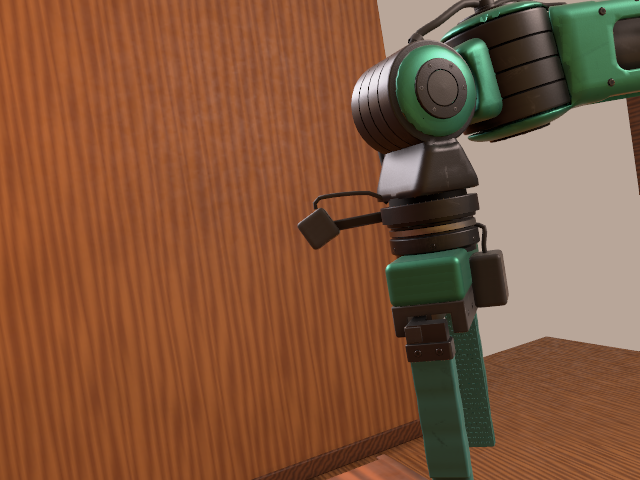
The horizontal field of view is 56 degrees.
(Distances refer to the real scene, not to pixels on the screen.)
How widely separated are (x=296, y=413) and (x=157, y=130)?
1356mm

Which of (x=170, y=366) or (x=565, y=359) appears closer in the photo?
(x=170, y=366)

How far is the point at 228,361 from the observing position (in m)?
2.528

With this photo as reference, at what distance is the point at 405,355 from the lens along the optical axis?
2.903 m

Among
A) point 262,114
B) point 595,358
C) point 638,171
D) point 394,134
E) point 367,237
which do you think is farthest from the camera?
point 638,171

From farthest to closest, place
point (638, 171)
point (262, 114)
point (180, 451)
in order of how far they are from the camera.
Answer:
1. point (638, 171)
2. point (262, 114)
3. point (180, 451)

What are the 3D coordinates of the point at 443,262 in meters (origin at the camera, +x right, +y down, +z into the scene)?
(0.076, 0.014, 0.368)

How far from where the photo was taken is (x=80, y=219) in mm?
2293

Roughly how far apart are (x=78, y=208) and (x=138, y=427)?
892 mm

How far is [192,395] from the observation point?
2460mm

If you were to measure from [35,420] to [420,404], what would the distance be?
87.82 inches

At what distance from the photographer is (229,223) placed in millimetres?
2543

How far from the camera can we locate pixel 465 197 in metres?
0.403

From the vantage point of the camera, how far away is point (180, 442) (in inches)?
95.88

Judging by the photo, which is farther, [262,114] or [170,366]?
[262,114]

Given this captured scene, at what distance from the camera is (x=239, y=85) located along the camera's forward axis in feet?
8.450

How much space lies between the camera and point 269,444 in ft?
8.522

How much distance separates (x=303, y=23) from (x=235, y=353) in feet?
4.931

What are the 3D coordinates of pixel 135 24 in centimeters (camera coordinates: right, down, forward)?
(-74.0, -86.5, 239.6)

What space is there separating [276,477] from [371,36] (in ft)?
6.798

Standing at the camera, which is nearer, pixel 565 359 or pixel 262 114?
pixel 262 114

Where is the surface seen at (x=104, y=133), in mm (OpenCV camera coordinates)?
(-844, -417, 2337)

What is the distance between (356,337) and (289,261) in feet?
1.612
